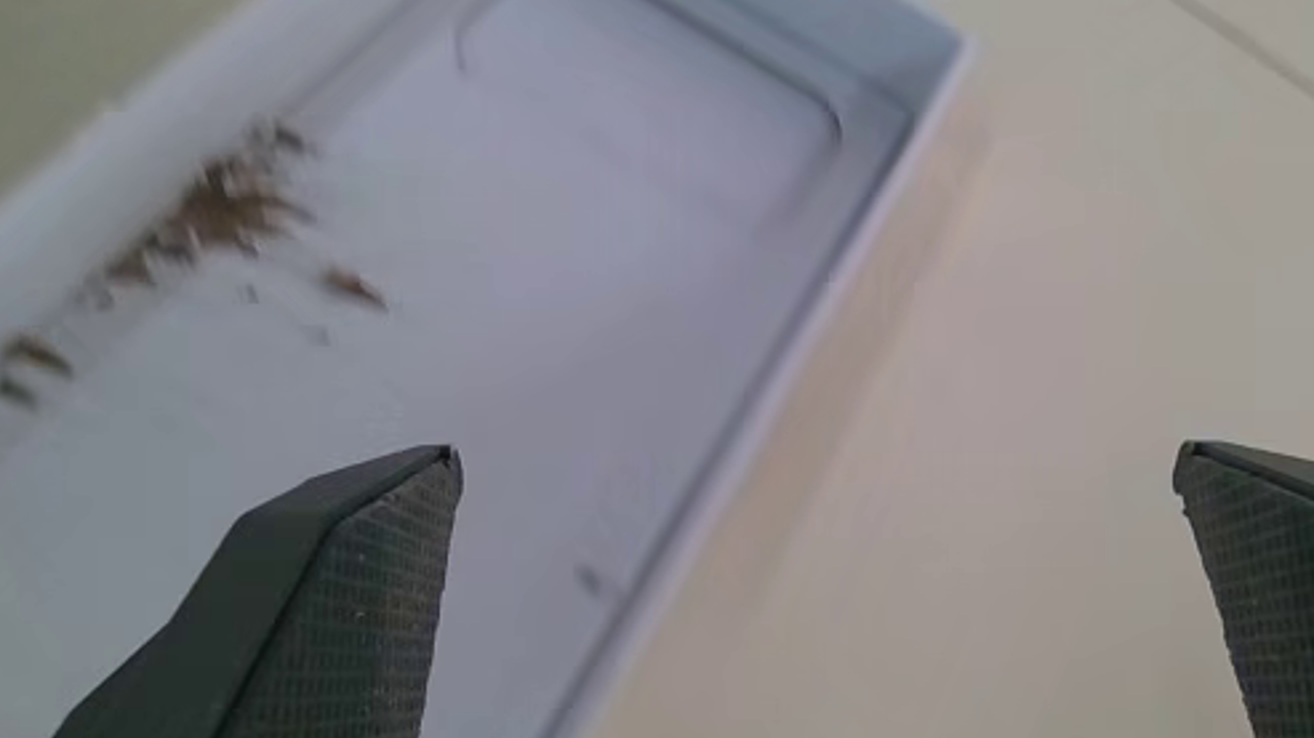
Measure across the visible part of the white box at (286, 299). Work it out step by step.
Physical size ≈ 12.2 cm
Opposite edges: (53, 158), (696, 547)
Size in the image = √((696 − 53)² + (547 − 158)²) = 752 px
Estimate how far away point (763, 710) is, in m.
0.163
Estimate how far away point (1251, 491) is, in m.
0.089
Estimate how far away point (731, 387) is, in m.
0.191
